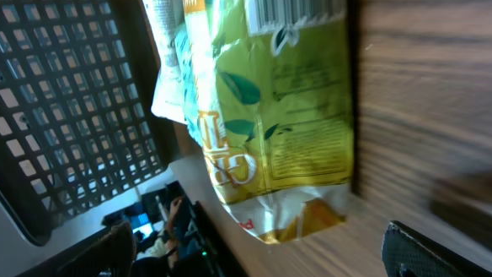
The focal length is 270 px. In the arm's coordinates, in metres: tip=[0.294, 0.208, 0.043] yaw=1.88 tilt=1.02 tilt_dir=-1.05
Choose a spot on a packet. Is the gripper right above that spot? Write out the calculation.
Packet: pixel (265, 29)
Spot straight below the gripper: (356, 181)
Offset right in the image ≈ -0.026 m
Offset up in the image ≈ 0.061 m
Image right, in the arm's axes = (cos(yaw), sin(yaw)) = (cos(1.88), sin(1.88)) = (-0.304, 0.953)
Image up, in the arm's axes = (-sin(yaw), cos(yaw)) = (-0.953, -0.304)
Move = offset right × image right + offset up × image up = -0.026 × (-0.304, 0.953) + 0.061 × (-0.953, -0.304) = (-0.050, -0.043) m
Target = tip + move = (0.294, 0.208) + (-0.050, -0.043) = (0.244, 0.165) m
Distance to move = √((-0.050)² + (-0.043)²) = 0.066 m
Lined up (within 0.02 m)? 0.066 ≥ 0.02, so no
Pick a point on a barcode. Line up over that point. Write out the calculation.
Barcode: pixel (302, 5)
Spot straight below the gripper: (356, 181)
Offset right in the image ≈ -0.021 m
Offset up in the image ≈ 0.068 m
Image right, in the arm's axes = (cos(yaw), sin(yaw)) = (cos(1.88), sin(1.88)) = (-0.304, 0.953)
Image up, in the arm's axes = (-sin(yaw), cos(yaw)) = (-0.953, -0.304)
Move = offset right × image right + offset up × image up = -0.021 × (-0.304, 0.953) + 0.068 × (-0.953, -0.304) = (-0.058, -0.041) m
Target = tip + move = (0.294, 0.208) + (-0.058, -0.041) = (0.236, 0.167) m
Distance to move = √((-0.058)² + (-0.041)²) = 0.071 m
Already lined up (within 0.02 m)? 0.071 ≥ 0.02, so no
